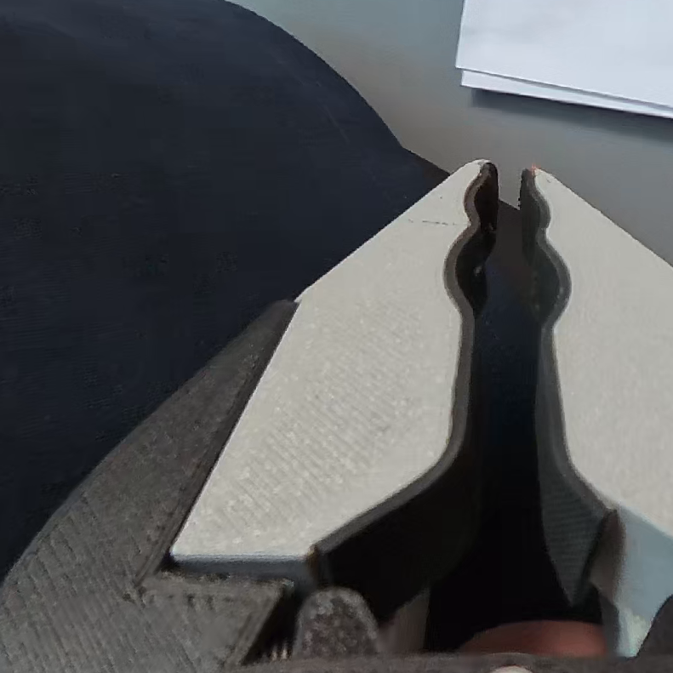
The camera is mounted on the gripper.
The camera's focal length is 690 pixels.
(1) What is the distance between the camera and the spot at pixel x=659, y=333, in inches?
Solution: 3.3 inches, roughly.
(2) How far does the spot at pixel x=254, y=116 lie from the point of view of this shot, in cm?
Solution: I'd estimate 18.1 centimeters.
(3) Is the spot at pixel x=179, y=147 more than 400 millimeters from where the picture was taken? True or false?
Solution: false
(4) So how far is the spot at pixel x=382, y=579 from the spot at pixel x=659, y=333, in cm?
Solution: Roughly 4.5 centimeters.
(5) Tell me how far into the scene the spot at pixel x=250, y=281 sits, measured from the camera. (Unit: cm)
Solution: About 15.5 centimeters.
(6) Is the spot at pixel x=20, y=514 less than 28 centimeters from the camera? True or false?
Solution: true
